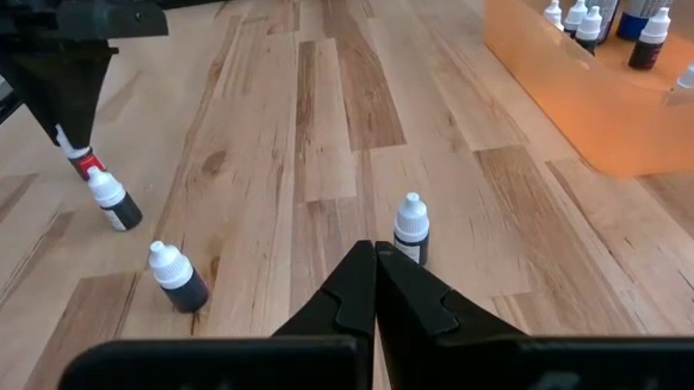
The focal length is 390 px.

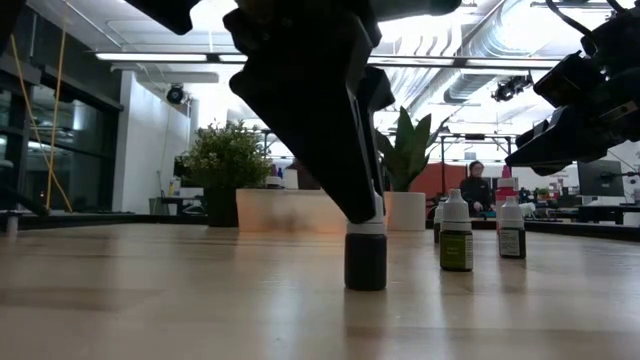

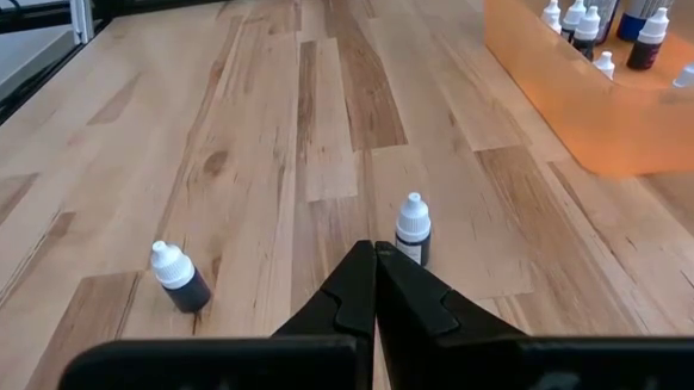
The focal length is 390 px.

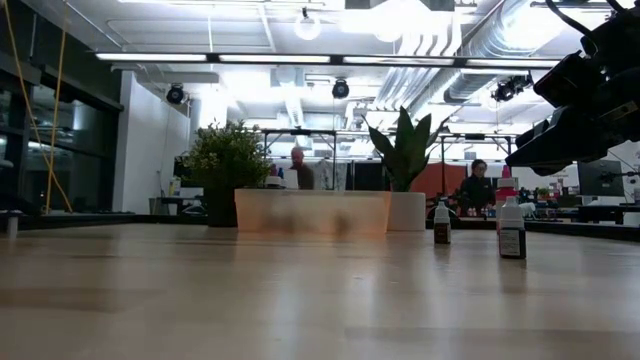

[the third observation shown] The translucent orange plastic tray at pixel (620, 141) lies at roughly 240 mm from the camera.
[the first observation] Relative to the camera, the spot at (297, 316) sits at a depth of 65 mm.
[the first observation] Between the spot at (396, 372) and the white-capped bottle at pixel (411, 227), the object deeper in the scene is the white-capped bottle at pixel (411, 227).
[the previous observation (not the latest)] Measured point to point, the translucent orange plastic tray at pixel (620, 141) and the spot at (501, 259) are 109 mm apart.
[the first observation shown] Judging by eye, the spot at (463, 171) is 272 mm from the camera.
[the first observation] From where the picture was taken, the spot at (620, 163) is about 249 mm away.
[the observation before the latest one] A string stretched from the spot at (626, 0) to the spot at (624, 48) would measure 44 mm.
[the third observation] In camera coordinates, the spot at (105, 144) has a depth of 345 mm.
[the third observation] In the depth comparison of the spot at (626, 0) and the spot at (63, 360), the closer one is the spot at (63, 360).
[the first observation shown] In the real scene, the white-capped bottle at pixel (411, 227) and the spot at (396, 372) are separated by 119 mm, point to point.
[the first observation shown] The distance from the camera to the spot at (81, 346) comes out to 202 mm.
